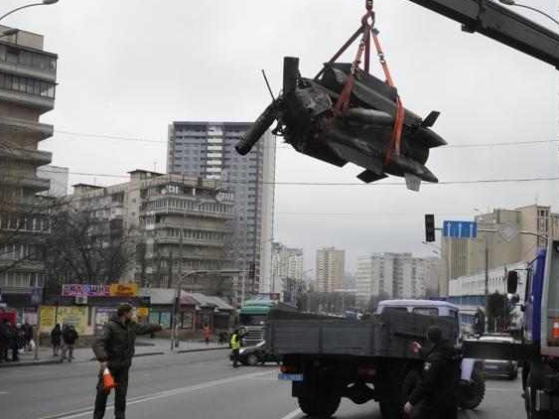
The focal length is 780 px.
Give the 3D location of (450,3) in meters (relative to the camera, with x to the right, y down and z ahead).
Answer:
(2.63, -3.17, 12.00)

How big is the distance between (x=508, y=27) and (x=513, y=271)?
3.94 meters

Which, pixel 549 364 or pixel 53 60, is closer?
pixel 549 364

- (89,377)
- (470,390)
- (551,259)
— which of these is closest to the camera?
(551,259)

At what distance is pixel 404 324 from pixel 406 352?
1.66 feet

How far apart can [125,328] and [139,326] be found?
19 centimetres

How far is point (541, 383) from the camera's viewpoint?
35.9ft

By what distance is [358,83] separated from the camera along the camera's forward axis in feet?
35.1

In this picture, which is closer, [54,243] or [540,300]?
[540,300]

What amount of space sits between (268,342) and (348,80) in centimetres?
486

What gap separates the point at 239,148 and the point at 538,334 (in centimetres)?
497

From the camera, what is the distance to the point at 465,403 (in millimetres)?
15570

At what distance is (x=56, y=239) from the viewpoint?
68.4m

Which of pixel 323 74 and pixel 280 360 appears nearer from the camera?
pixel 323 74

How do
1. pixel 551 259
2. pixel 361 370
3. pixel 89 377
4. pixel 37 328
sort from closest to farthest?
pixel 551 259, pixel 361 370, pixel 89 377, pixel 37 328

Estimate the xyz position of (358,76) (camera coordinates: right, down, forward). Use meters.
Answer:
(1.09, -1.81, 10.76)

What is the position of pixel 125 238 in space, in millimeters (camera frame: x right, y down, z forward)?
(-15155, 2962, 79996)

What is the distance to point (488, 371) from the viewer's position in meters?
27.0

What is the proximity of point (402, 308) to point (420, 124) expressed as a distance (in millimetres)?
7049

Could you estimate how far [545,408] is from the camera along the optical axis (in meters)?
10.5

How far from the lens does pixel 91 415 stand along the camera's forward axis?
13032 millimetres

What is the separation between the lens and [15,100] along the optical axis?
75627mm

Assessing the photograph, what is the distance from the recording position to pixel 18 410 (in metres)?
14.1
